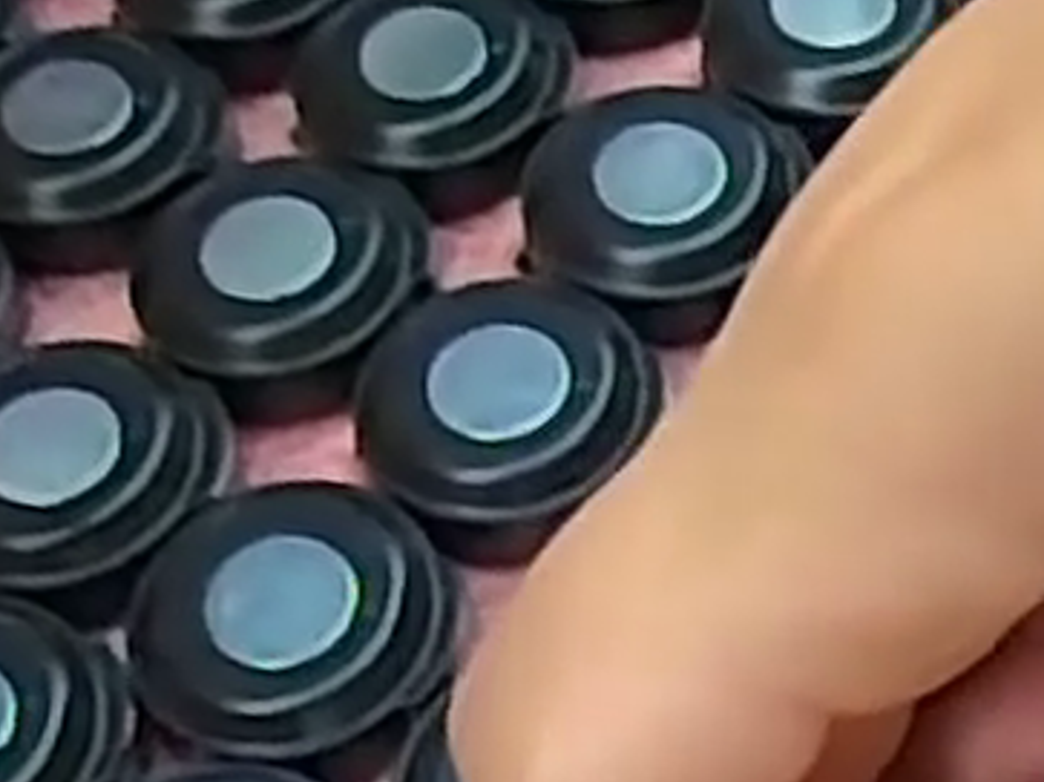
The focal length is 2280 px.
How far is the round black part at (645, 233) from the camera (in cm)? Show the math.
Endpoints: (715, 93), (595, 297)
Actual size: about 2.6 cm
Size in the image = sqrt((715 - 595)^2 + (297 - 93)^2) = 237 px
Depth = focal length * actual size / size in the image = 2280 * 2.6 / 237 = 25.0 cm
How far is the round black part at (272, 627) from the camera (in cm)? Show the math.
Endpoints: (127, 622), (456, 622)
Actual size: about 3.1 cm
Size in the image = 456 - 127 = 329 px
Depth = focal length * actual size / size in the image = 2280 * 3.1 / 329 = 21.5 cm
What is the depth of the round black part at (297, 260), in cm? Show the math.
Endpoints: (131, 279), (427, 279)
Actual size: about 3.1 cm
Size in the image = 427 - 131 = 296 px
Depth = focal length * actual size / size in the image = 2280 * 3.1 / 296 = 23.9 cm
